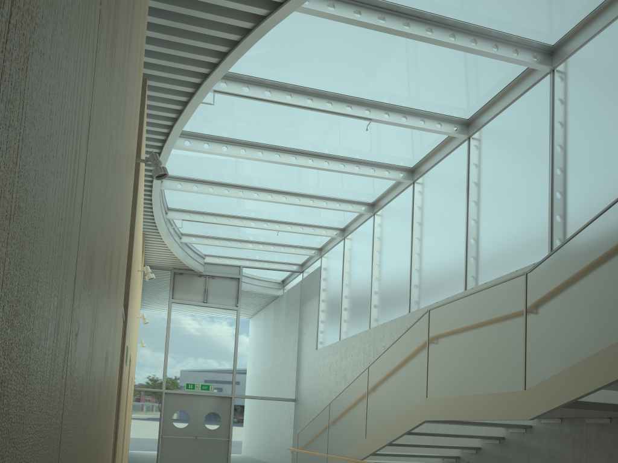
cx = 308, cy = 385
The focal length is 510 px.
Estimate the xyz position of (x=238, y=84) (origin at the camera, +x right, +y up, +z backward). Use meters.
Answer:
(-0.94, 4.03, -6.88)

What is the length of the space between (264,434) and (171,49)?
1106cm

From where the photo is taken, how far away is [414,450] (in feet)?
28.9

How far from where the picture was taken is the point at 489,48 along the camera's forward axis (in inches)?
241

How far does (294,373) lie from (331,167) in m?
7.59

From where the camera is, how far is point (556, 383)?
391 cm

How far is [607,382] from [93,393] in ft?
10.8

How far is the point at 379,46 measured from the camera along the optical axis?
6.28 meters

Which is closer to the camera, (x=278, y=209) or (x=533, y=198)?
(x=533, y=198)

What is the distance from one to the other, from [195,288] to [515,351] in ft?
39.7

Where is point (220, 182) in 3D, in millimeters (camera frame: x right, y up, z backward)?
(-1744, 3998, -10115)

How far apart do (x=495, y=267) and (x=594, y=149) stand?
186cm

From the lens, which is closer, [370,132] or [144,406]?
[370,132]

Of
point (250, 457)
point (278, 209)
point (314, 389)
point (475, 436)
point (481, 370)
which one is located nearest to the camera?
point (481, 370)

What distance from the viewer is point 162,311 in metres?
14.7

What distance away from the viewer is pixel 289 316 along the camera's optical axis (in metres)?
15.9

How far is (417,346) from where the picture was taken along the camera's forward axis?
596 cm

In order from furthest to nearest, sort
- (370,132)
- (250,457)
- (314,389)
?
(250,457)
(314,389)
(370,132)

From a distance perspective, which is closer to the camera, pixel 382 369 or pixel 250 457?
pixel 382 369

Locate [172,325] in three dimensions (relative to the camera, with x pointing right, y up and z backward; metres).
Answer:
(-3.93, 1.70, -14.73)

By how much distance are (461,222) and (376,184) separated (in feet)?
9.32

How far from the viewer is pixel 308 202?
35.4 ft

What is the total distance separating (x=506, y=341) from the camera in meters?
4.50
